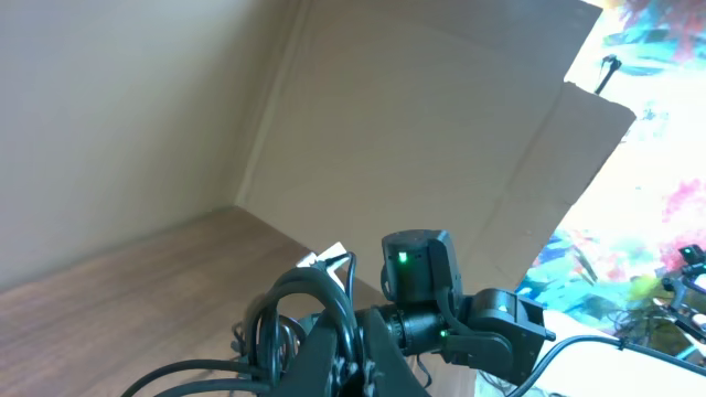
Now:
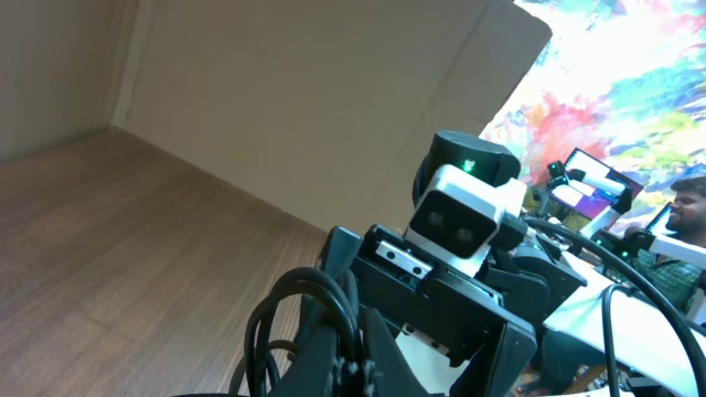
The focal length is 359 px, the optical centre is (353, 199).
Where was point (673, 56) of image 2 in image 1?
out of view
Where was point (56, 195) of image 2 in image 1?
[190, 259]
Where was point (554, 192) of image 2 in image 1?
[696, 282]
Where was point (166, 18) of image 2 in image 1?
[282, 122]
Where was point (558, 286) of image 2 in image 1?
moved
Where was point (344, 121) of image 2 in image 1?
[425, 203]
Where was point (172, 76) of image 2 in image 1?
[283, 166]
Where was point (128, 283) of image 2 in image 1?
[230, 336]
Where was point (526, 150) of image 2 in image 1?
[651, 231]
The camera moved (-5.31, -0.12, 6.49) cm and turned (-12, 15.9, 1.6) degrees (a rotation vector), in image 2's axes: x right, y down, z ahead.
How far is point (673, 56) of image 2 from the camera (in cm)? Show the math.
In image 1: out of view, so can't triangulate
Depth by eye ~ 210.5 cm
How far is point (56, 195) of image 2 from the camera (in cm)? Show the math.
In image 1: (190, 259)
Lens distortion: small
With the camera's turn undone = (190, 259) rotated by (12, -15.9, -1.6) degrees = (53, 194)
Parallax in x = 53 - 56 = -3 px, too small to triangulate
Depth by eye ~ 61.9 cm
